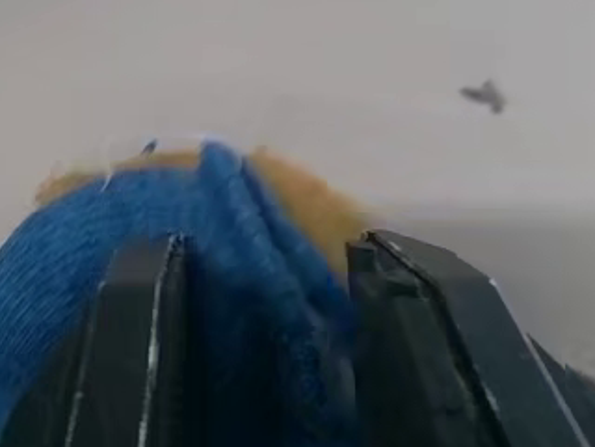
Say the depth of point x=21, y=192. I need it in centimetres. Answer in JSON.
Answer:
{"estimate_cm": 11}
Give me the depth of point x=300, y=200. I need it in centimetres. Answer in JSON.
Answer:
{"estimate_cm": 11}
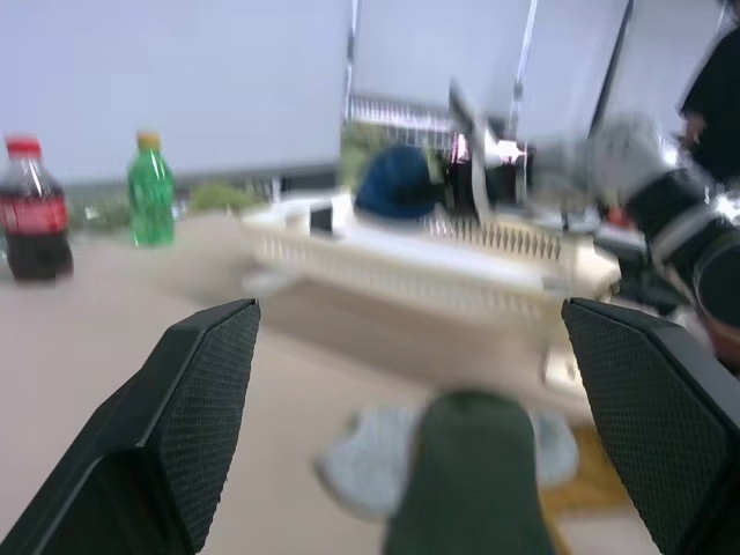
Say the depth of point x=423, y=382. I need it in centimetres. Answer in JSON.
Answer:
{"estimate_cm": 39}
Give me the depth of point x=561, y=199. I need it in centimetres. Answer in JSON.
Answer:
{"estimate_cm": 37}
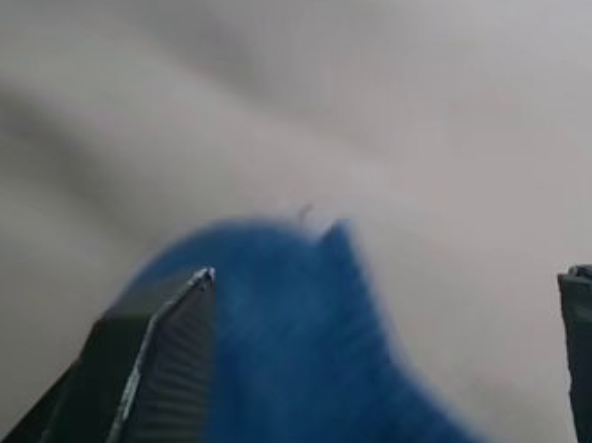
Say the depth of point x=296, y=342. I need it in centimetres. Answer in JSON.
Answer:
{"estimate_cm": 14}
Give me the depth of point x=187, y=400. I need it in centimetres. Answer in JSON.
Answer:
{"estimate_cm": 8}
